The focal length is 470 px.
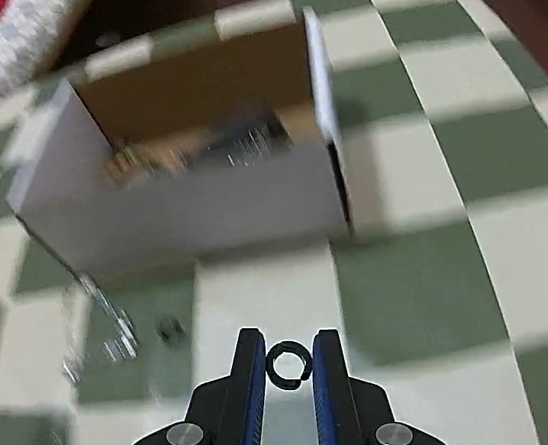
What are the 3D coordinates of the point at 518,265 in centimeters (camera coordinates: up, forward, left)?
(-2.2, 21.4, -12.3)

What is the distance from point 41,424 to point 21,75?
1.966 ft

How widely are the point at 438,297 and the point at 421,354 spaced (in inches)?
1.21

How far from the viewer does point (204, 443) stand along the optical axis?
0.231 feet

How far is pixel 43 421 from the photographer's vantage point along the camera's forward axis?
0.754ft

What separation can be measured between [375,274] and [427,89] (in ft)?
0.498

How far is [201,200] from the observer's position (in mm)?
232

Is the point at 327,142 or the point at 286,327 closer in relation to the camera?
the point at 327,142

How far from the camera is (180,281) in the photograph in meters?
0.265

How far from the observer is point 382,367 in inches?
8.06

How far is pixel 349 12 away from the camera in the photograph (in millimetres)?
401

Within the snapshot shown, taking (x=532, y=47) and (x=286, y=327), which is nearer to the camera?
(x=286, y=327)

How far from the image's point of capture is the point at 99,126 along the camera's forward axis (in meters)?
0.339

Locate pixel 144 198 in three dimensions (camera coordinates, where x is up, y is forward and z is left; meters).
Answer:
(0.012, 0.229, 0.065)

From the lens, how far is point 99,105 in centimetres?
32.6

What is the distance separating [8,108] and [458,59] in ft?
1.594

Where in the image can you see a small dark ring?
[289,363]
